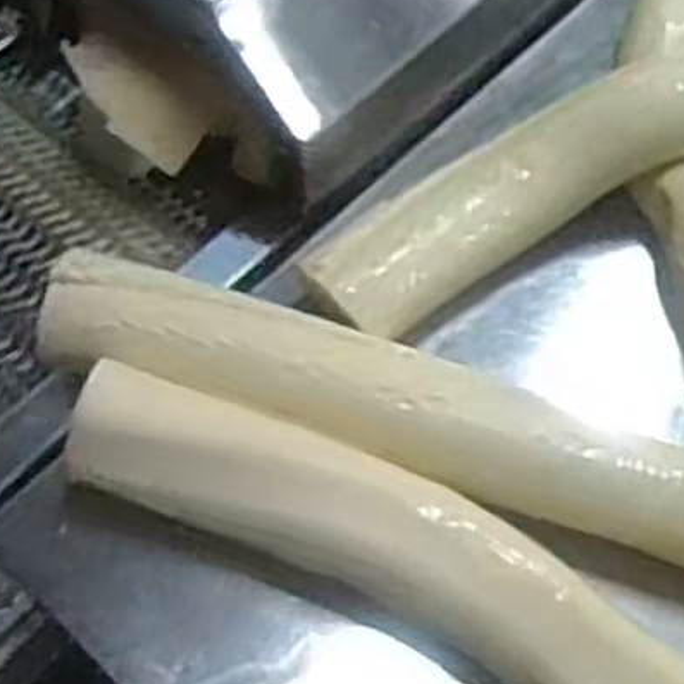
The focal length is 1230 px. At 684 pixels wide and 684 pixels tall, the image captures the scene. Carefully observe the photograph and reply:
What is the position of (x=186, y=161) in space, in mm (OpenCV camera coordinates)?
(-70, -81, 549)

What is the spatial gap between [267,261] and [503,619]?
0.624 feet

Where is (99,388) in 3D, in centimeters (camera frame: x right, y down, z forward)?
(-9.2, 1.7, 47.5)

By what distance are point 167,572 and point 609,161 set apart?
0.252m

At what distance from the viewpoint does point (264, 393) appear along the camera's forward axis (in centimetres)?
48.1

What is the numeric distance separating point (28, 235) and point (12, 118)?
0.070 meters

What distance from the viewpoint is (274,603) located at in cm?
46.9

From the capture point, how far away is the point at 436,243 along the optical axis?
0.519 metres

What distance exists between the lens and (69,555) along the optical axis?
48.2 centimetres

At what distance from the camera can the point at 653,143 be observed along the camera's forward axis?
20.99 inches

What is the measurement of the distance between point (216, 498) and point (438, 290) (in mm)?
132

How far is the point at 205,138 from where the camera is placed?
564 millimetres

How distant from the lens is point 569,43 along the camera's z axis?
618 mm

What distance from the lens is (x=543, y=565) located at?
1.475 ft

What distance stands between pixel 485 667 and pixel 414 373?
4.39 inches

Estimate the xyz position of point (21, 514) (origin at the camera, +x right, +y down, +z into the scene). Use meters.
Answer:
(-0.126, 0.066, 0.501)

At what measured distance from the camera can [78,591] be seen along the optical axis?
477 millimetres

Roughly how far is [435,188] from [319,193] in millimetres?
58
